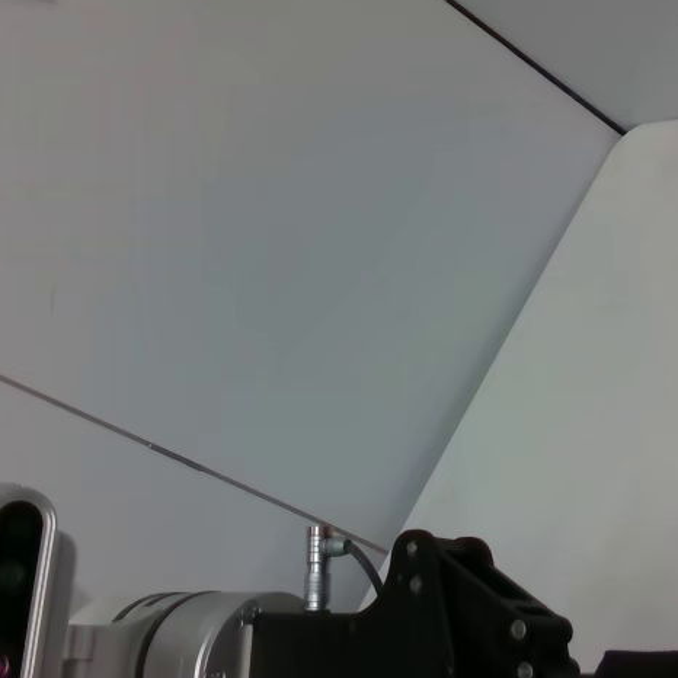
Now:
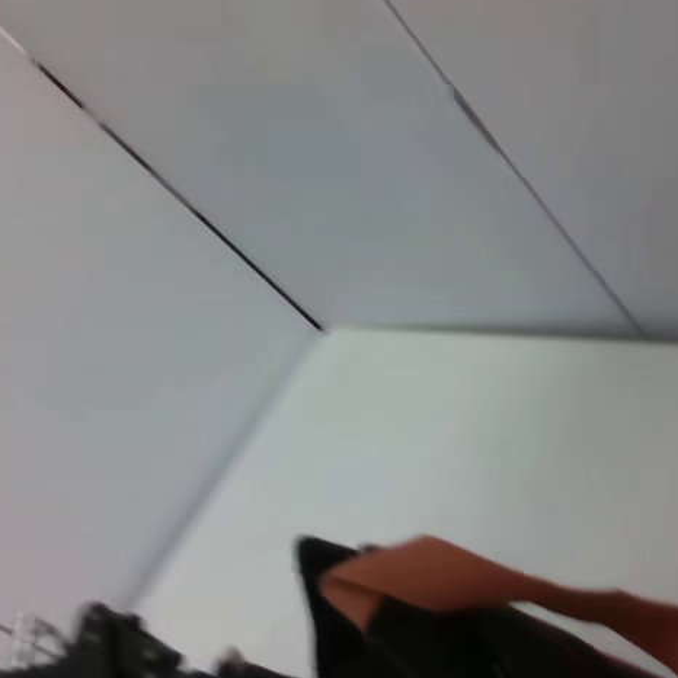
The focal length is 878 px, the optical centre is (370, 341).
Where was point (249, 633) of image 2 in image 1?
[603, 529]
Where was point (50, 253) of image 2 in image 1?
[311, 92]
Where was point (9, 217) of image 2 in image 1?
[261, 54]
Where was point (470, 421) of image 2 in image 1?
out of view
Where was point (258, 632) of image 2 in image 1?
[614, 528]
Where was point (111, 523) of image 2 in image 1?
[417, 395]
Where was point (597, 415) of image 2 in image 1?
out of view
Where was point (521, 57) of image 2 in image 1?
out of view
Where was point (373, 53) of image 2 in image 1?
out of view
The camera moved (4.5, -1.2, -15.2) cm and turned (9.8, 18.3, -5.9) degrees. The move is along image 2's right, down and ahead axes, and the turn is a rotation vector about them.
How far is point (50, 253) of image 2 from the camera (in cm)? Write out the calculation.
Same point in image 1: (311, 92)
Lens distortion: small
Without the rotation = (311, 92) rotated by (-9.8, -18.3, 5.9) degrees = (40, 218)
Disparity in y = 218 - 253 = -35 px
Pixels from centre = 218 - 341 = -123 px
Depth = (focal length * move down - pixels from centre * move ahead) / disparity = (878 * (-1.2) - (-123) * (-15.2)) / (-35) = (-1053.6 - 1869.6) / (-35) = -2923.2 / (-35) = 83.5 cm
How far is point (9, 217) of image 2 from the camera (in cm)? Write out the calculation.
Same point in image 1: (261, 54)
Lens distortion: small
Without the rotation = (261, 54) rotated by (-9.8, -18.3, 5.9) degrees = (-9, 171)
Disparity in y = 171 - 217 = -46 px
Pixels from centre = 171 - 341 = -170 px
Depth = (focal length * move down - pixels from centre * move ahead) / disparity = (878 * (-1.2) - (-170) * (-15.2)) / (-46) = (-1053.6 - 2584) / (-46) = -3637.6 / (-46) = 79.1 cm
